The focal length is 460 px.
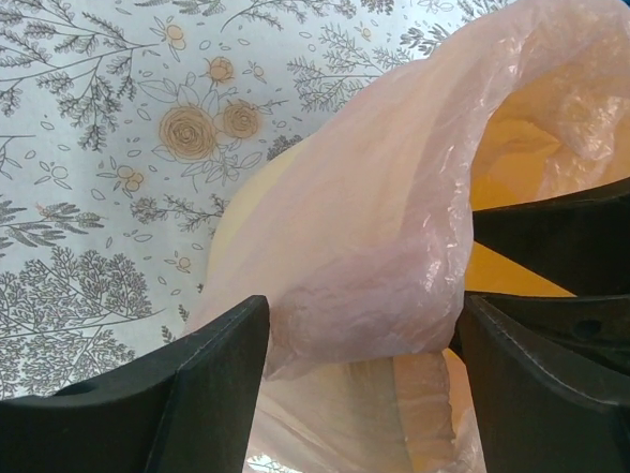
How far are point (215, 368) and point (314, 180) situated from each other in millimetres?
78

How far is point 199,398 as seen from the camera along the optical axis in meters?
0.093

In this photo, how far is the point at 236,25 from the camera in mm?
363

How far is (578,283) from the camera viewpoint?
0.203 meters

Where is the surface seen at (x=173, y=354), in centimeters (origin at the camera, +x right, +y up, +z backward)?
(-2.9, -2.4, -9.8)

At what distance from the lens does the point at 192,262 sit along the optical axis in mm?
342

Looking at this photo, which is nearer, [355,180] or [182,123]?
[355,180]

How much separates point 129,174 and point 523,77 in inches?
10.40

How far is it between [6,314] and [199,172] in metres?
0.145

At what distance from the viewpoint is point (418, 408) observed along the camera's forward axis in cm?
12.6

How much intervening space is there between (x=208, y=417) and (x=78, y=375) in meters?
0.252

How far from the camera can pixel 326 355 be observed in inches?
5.18

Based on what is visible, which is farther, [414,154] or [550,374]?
[414,154]

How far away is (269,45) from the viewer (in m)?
0.374

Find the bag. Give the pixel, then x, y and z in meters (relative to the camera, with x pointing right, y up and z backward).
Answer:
(388,226), at (0.020, 0.003, -0.124)

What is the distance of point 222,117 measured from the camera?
0.356m

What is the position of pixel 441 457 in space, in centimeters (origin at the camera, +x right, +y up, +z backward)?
(3.7, -6.4, -12.9)

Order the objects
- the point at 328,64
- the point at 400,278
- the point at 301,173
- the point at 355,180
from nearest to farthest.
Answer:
1. the point at 400,278
2. the point at 355,180
3. the point at 301,173
4. the point at 328,64
